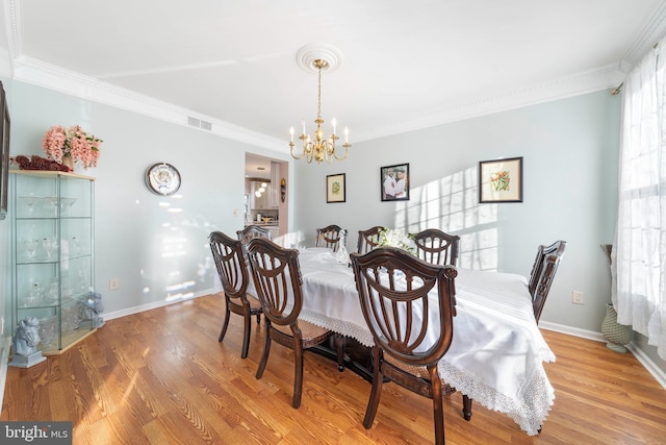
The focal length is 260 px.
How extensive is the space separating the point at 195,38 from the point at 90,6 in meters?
0.62

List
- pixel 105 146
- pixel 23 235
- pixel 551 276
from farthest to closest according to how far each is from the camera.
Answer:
pixel 105 146
pixel 23 235
pixel 551 276

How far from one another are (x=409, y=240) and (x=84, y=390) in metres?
2.51

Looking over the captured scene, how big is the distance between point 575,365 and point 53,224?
473 centimetres

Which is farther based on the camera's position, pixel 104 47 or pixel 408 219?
pixel 408 219

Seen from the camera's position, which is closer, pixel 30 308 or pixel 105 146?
pixel 30 308

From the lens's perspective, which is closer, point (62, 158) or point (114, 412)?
point (114, 412)

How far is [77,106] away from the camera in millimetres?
2674

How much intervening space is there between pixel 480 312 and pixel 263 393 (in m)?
1.46

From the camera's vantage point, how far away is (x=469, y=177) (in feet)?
10.3

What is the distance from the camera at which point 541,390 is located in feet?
3.45

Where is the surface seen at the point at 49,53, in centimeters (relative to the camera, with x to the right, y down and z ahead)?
(-248, -148, 227)

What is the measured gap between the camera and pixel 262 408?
5.26ft

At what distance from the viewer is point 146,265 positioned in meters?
3.19

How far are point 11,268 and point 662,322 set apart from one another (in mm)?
4925

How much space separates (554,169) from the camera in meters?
2.66

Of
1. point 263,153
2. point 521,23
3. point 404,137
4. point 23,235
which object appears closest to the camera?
point 521,23

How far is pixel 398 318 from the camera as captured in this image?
4.08 feet

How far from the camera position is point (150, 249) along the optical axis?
3.22m

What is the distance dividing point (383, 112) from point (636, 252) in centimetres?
277

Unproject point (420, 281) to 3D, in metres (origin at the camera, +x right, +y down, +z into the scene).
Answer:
(0.59, 0.40, 1.75)

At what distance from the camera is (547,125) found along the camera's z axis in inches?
106

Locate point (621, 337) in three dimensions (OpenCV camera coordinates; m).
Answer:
(2.47, 0.98, 2.21)
